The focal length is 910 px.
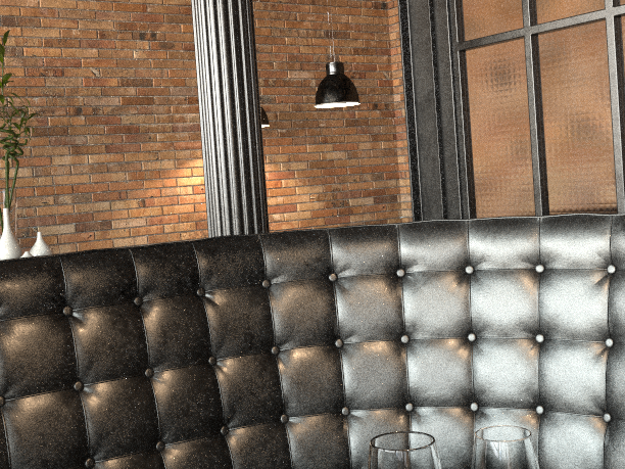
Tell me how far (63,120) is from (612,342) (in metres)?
5.27

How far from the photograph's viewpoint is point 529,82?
2.90m

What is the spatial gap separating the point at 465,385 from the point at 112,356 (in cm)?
88

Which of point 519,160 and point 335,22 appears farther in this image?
point 335,22

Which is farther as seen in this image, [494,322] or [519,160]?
[519,160]

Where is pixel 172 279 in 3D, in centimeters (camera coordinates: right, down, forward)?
(-35, 11, 225)

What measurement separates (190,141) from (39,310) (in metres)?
5.30

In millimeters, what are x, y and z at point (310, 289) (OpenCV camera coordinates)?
(-4, 145, 2391)

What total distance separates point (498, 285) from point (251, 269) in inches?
25.0

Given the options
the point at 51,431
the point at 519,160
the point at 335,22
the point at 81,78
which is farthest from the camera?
the point at 335,22

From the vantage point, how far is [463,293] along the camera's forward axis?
2352 millimetres

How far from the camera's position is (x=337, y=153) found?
8.11 m

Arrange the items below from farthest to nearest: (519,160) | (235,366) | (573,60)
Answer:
1. (519,160)
2. (573,60)
3. (235,366)

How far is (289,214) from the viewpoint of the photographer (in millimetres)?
7807

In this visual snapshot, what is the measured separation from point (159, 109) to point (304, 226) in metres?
1.67

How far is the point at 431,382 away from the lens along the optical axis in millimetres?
2343

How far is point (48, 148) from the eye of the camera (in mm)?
6581

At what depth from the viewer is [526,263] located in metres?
2.31

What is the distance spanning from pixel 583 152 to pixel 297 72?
17.3ft

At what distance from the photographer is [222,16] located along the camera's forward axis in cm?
283

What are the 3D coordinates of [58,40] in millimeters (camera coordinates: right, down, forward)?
(-1870, -1430, 6609)

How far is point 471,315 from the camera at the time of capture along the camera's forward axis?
2345 millimetres

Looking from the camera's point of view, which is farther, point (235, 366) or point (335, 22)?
point (335, 22)
